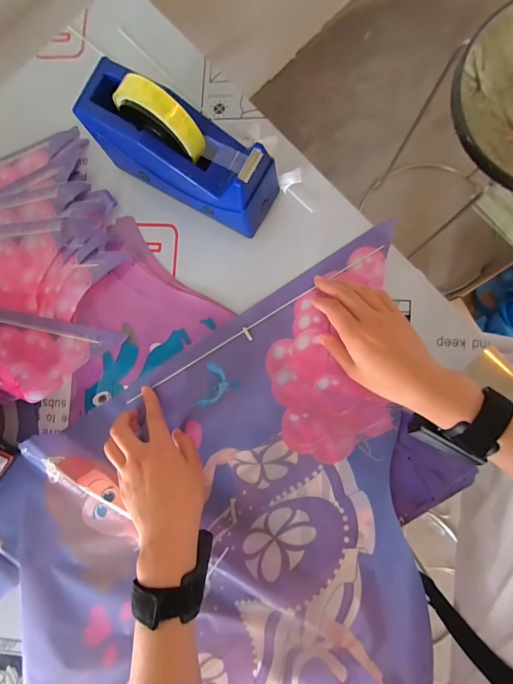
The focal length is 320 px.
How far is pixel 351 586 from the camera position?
347 millimetres

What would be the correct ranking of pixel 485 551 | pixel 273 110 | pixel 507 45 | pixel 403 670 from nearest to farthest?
pixel 403 670
pixel 485 551
pixel 507 45
pixel 273 110

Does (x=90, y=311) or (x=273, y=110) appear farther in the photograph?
(x=273, y=110)

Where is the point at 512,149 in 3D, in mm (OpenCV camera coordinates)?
(326, -245, 406)

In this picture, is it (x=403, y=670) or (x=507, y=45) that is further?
(x=507, y=45)

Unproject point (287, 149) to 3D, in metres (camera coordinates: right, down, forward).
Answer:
(0.037, -0.227, 0.375)

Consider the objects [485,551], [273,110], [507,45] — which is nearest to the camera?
[485,551]

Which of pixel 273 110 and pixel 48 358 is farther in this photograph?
pixel 273 110

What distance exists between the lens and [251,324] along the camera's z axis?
383 mm

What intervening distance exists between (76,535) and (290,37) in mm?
1251

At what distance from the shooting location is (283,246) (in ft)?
1.28

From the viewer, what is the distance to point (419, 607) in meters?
0.32

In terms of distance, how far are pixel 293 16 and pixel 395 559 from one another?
4.168 feet

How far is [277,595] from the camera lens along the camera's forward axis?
34.9 cm

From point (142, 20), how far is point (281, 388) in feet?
1.72

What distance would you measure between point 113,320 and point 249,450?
0.755 ft

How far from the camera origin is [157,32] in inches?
16.80

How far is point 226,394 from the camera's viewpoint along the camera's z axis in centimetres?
38.1

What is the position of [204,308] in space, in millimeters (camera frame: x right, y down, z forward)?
(-64, -41, 391)

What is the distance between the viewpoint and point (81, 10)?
0.43 m

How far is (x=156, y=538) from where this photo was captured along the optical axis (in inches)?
11.14

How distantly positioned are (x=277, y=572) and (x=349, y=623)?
0.298 ft

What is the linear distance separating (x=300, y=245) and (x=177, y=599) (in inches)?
14.62
